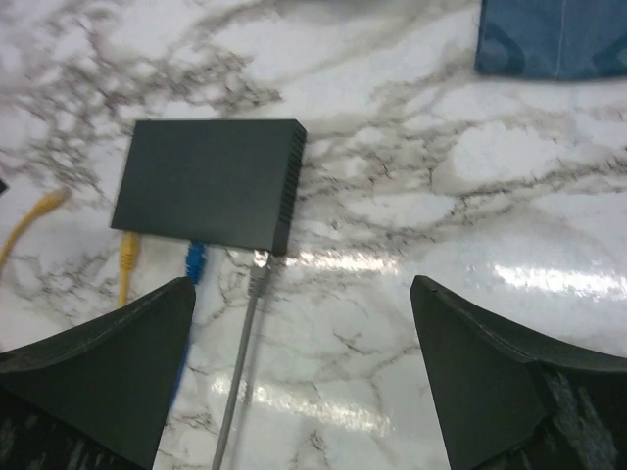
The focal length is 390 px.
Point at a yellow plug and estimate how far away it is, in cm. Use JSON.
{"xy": [129, 245], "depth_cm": 33.0}
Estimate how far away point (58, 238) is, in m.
0.383
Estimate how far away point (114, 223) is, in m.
0.326
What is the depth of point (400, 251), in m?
0.265
